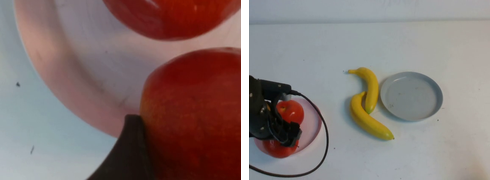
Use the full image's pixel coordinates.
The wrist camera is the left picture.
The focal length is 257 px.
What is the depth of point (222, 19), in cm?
10.9
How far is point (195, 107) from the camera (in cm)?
8.7
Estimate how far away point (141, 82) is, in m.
0.182
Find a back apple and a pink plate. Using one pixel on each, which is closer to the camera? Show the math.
Back apple: at (173, 2), depth: about 10.1 cm
Pink plate: at (71, 61), depth: about 18.2 cm
Compare the depths: 10.1 < 18.2
Closer: back apple
